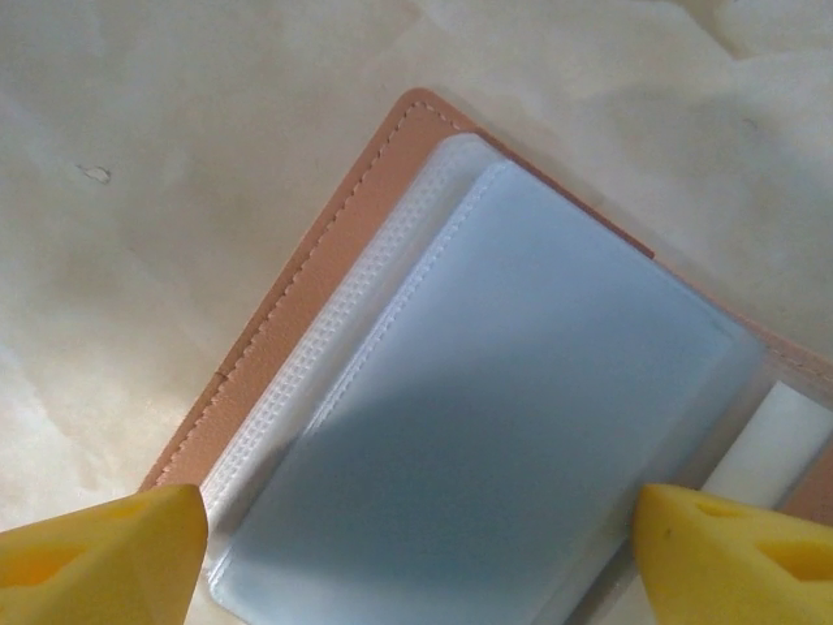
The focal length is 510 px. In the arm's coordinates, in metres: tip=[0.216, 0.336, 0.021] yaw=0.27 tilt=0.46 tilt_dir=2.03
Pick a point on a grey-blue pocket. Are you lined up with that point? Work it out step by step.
Grey-blue pocket: pixel (495, 418)
Going straight down, the gripper lands at: (420, 511)
Gap right in the image ≈ 0.013 m
Gap up in the image ≈ 0.017 m
Image right, in the arm's axes = (cos(yaw), sin(yaw)) = (cos(0.27), sin(0.27)) = (0.964, 0.267)
Image up, in the arm's axes = (-sin(yaw), cos(yaw)) = (-0.267, 0.964)
Move = gap right · image right + gap up · image up = 0.013 · (0.964, 0.267) + 0.017 · (-0.267, 0.964) = (0.008, 0.020) m
New position = tip + move = (0.216, 0.336) + (0.008, 0.020) = (0.224, 0.356) m
Distance to move = √(0.008² + 0.020²) = 0.022 m
Lined up (within 0.02 m)? 0.022 ≥ 0.02, so no
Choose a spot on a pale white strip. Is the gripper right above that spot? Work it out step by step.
Pale white strip: pixel (778, 449)
Going straight down, the gripper lands at: (420, 511)
Gap right in the image ≈ 0.071 m
Gap up in the image ≈ 0.008 m
Image right, in the arm's axes = (cos(yaw), sin(yaw)) = (cos(0.27), sin(0.27)) = (0.964, 0.267)
Image up, in the arm's axes = (-sin(yaw), cos(yaw)) = (-0.267, 0.964)
Move = gap right · image right + gap up · image up = 0.071 · (0.964, 0.267) + 0.008 · (-0.267, 0.964) = (0.066, 0.027) m
New position = tip + move = (0.216, 0.336) + (0.066, 0.027) = (0.282, 0.363) m
Distance to move = √(0.066² + 0.027²) = 0.071 m
Lined up (within 0.02 m)? 0.071 ≥ 0.02, so no
